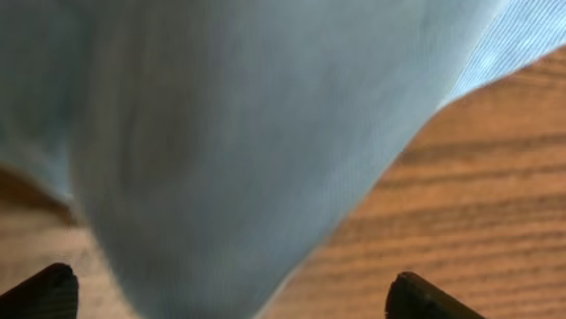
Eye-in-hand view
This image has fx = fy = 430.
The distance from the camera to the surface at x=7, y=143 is 7.4 centimetres.
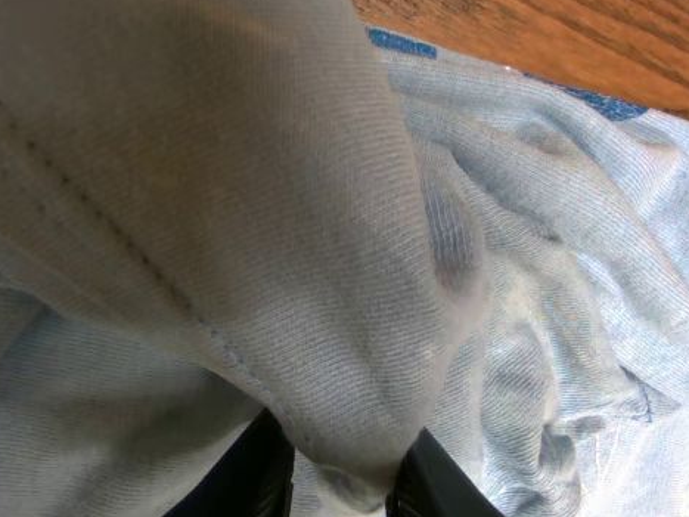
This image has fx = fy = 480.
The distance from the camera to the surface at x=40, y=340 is 9.3 centimetres.
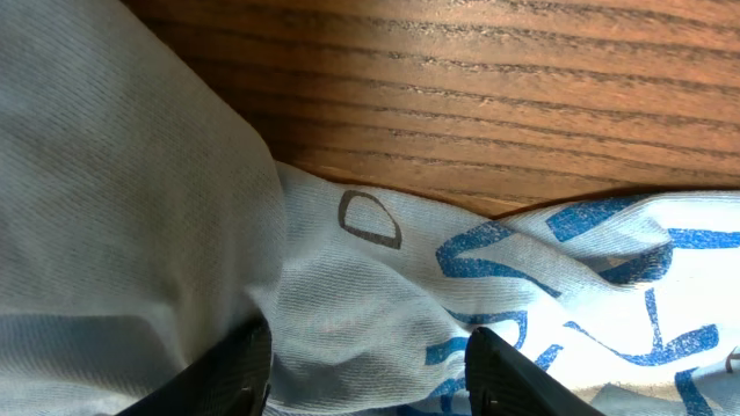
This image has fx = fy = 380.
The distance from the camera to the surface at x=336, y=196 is 9.2 centimetres.
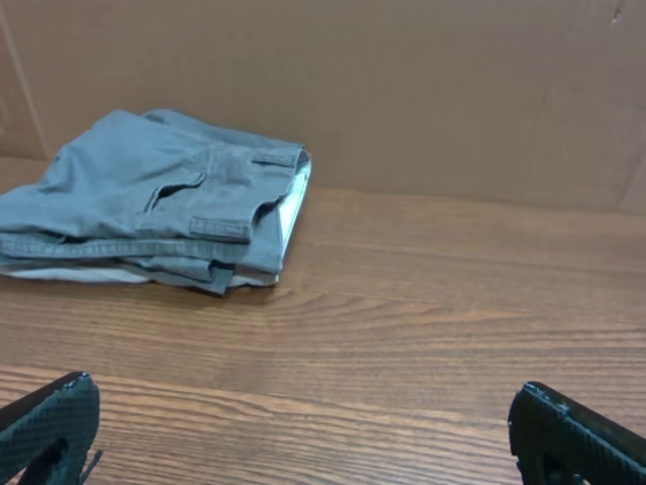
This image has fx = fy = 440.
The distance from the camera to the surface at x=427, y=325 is 37.3 centimetres.
